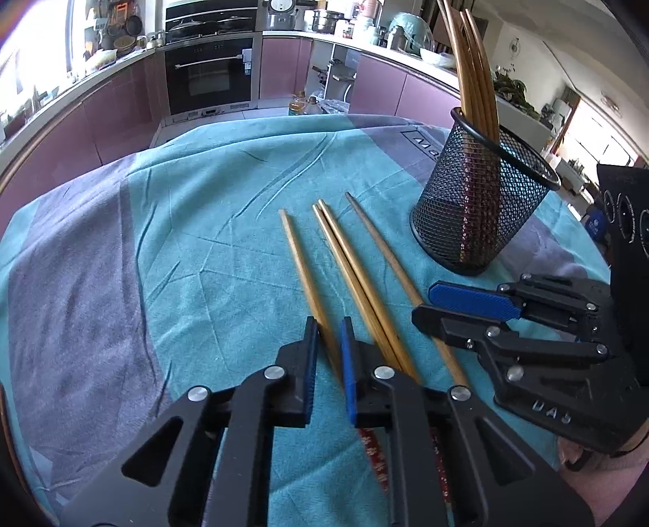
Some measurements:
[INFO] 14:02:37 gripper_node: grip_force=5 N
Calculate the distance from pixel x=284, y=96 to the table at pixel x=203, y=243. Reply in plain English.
It comes to 235.3 centimetres.
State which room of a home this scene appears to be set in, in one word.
Kitchen
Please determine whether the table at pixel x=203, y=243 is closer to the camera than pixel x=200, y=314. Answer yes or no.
no
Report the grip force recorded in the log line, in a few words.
5 N
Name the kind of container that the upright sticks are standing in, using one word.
Cup
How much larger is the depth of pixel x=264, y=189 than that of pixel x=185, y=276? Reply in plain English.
Around 5.4 centimetres, I think.
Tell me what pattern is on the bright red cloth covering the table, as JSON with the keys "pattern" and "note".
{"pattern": "large colour blocks", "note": "The cloth is not bright red; it is teal blue and greyish purple."}
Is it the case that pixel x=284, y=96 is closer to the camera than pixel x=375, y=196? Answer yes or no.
no
